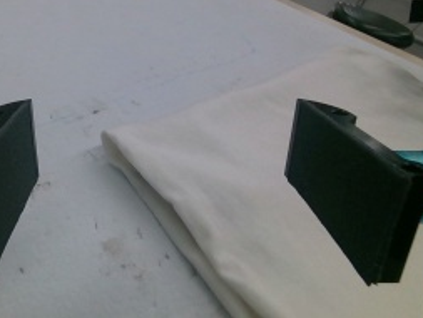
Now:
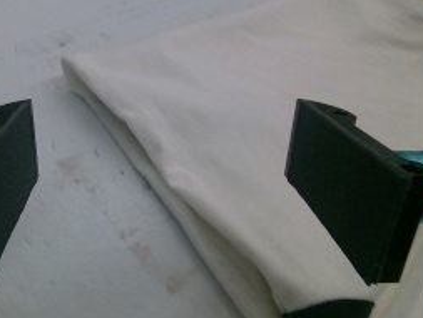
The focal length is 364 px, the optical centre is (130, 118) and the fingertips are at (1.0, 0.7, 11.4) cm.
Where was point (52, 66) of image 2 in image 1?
[88, 135]
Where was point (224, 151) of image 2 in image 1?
[271, 236]
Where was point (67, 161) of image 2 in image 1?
[112, 243]
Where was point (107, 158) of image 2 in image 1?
[151, 239]
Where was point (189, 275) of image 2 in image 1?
out of view
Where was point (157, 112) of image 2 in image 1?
[202, 194]
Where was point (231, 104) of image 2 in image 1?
[270, 183]
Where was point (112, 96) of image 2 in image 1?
[157, 175]
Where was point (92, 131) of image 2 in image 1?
[134, 209]
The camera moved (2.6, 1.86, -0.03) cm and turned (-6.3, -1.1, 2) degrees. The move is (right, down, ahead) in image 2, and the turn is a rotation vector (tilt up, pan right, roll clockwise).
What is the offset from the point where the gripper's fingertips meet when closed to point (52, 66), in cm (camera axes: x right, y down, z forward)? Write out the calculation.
Same point in image 1: (88, 135)
Lens distortion: small
With the camera's turn undone = (88, 135) rotated by (6.3, 1.1, -2) degrees = (95, 96)
Shift in x = 95 - 52 = 43 px
Pixels from centre = 95 - 130 = -35 px
Depth = (focal length × move right - pixels from centre × move ahead) / shift = (364 × 2.6 - (-35) × (-0.03)) / 43 = (946.4 - 1.05) / 43 = 945.35 / 43 = 22.0 cm
Right of the camera = (x - centre x) × depth / focal length = (52 - 130) × 22.0 / 364 = -4.7 cm
Down from the camera = (y - centre y) × depth / focal length = (66 - 118) × 22.0 / 364 = -3.1 cm
From the fingertips = (right, down, depth) - fingertips = (-4.7, -3.1, 22.0) - (1.0, 0.7, 11.4) = (-5.7, -3.8, 10.6) cm
Between the fingers? no
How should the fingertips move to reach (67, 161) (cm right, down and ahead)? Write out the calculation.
Same point in image 1: (112, 243)
Lens distortion: small
With the camera's turn undone = (112, 243) rotated by (6.3, 1.1, -2) degrees = (123, 200)
Shift in x = 123 - 67 = 56 px
Pixels from centre = 123 - 130 = -7 px
Depth = (focal length × move right - pixels from centre × move ahead) / shift = (364 × 2.6 - (-7) × (-0.03)) / 56 = (946.4 - 0.21) / 56 = 946.19 / 56 = 16.9 cm
Right of the camera = (x - centre x) × depth / focal length = (67 - 130) × 16.9 / 364 = -2.9 cm
Down from the camera = (y - centre y) × depth / focal length = (161 - 118) × 16.9 / 364 = 2.0 cm
From the fingertips = (right, down, depth) - fingertips = (-2.9, 2.0, 16.9) - (1.0, 0.7, 11.4) = (-3.9, 1.3, 5.5) cm
Between the fingers? no
